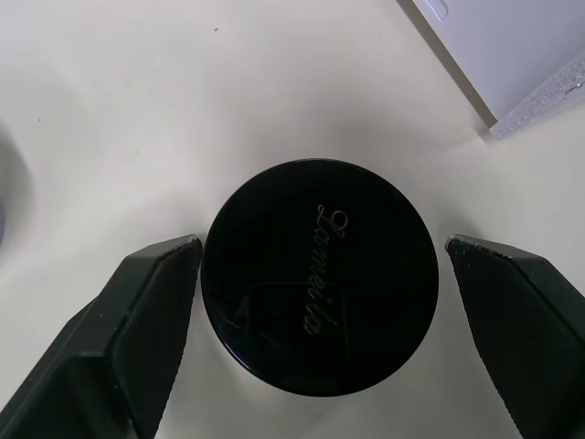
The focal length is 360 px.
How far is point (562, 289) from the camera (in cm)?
6.4
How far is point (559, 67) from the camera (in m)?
0.093
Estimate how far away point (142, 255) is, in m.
0.079
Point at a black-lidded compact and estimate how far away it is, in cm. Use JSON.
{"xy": [320, 273], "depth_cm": 8.0}
